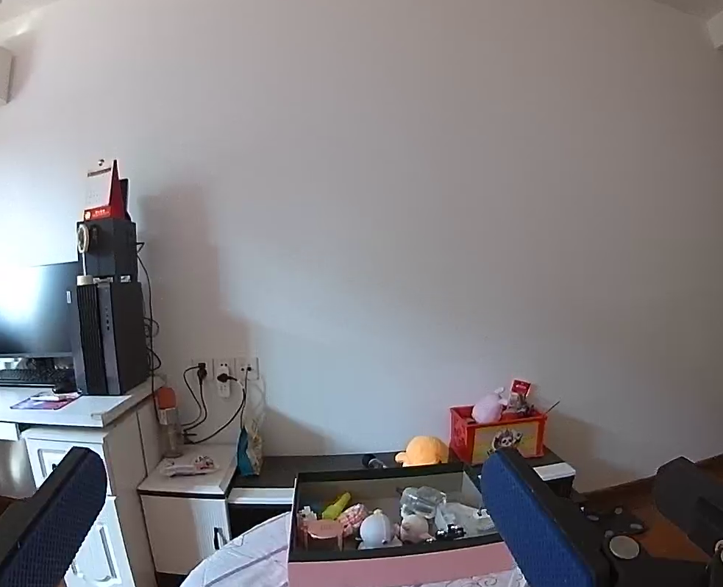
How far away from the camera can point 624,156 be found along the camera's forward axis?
71.13 inches

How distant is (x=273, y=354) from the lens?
1.64 m

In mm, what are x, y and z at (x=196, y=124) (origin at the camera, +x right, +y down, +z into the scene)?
(-629, -679, 1619)

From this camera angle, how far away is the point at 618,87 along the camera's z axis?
1810mm

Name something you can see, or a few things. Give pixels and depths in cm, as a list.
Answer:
- shallow pink box (397, 568): 45.3 cm

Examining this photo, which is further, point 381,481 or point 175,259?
point 175,259

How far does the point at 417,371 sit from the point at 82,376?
1.19m

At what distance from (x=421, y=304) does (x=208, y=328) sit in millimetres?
801

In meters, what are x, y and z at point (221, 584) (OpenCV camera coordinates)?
(-0.154, 0.345, 0.437)

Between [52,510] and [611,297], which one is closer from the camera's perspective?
[52,510]

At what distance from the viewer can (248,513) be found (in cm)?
127.0

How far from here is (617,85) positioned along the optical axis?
1.81 metres

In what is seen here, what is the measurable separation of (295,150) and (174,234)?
0.56m

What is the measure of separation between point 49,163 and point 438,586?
202.1 cm

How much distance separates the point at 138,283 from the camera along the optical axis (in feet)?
4.84

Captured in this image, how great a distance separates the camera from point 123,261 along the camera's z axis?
4.535ft

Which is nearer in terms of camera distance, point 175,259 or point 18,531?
point 18,531

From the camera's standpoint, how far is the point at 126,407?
47.92 inches
